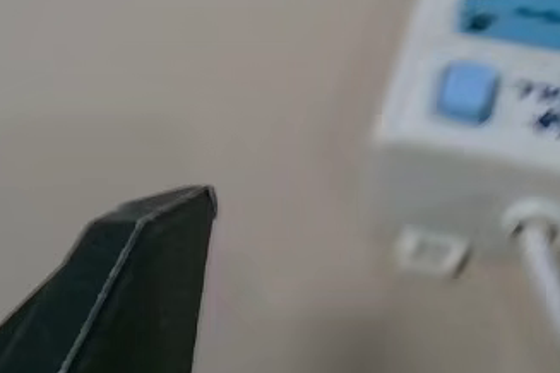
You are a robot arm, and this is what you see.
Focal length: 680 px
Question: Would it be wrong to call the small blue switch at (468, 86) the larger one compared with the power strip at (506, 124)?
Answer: Yes.

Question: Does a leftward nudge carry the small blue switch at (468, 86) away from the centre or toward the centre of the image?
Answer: Toward the centre.

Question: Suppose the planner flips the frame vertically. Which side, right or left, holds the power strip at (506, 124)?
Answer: Right.

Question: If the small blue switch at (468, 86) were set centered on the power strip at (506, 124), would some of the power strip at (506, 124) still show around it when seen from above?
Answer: Yes.

